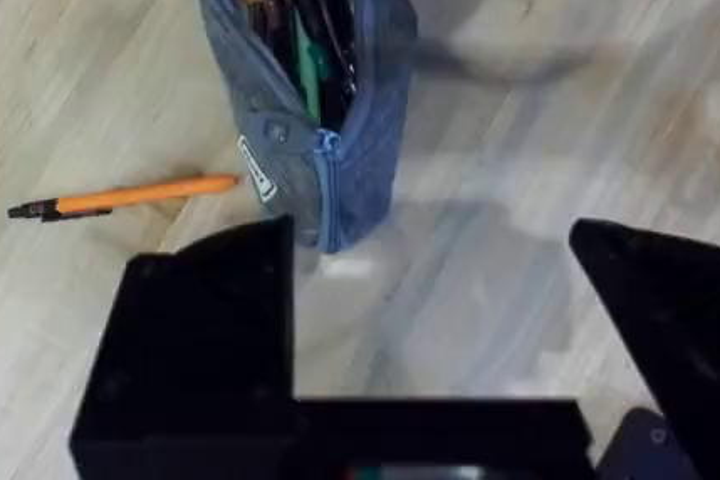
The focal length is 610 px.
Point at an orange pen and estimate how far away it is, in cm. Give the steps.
Location: (83, 205)
Edges: (11, 217), (236, 183)
Apparent size = sqrt((236 - 11)**2 + (217 - 183)**2) = 228 px
Real size ~ 14.6 cm
Distance from the camera = focal length * real size / apparent size = 610 * 14.6 / 228 = 39.1 cm
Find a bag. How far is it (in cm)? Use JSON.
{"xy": [324, 170], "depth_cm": 29.9}
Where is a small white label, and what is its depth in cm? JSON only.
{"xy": [264, 187], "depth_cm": 34.1}
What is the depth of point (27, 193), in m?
0.395
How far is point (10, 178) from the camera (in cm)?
39.7
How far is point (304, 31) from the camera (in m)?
0.355
